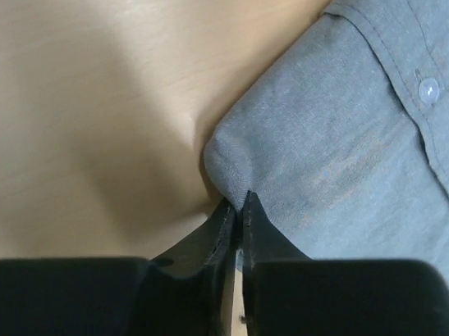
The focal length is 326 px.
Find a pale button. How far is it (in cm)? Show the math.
Location: (429, 89)
Endpoints: (429, 77), (429, 104)
Apparent size = 104 − 77 = 27 px
Real size ≈ 1.4 cm
Depth = focal length × real size ÷ apparent size = 326 × 1.4 ÷ 27 = 16.9 cm
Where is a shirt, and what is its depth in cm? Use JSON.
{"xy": [358, 164], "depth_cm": 16.6}
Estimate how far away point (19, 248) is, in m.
0.12
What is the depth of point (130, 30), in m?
0.12
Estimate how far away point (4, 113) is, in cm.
10.5
